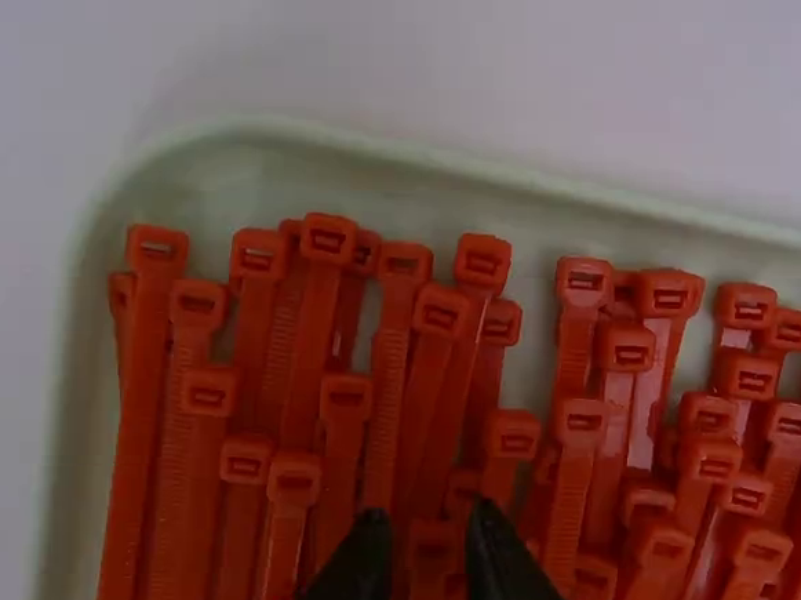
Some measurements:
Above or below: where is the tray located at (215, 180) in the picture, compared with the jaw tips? The tray located at (215, 180) appears above the jaw tips in the picture.
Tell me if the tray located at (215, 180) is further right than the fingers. no
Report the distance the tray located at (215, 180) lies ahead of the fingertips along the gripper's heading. 3.0 centimetres ahead.
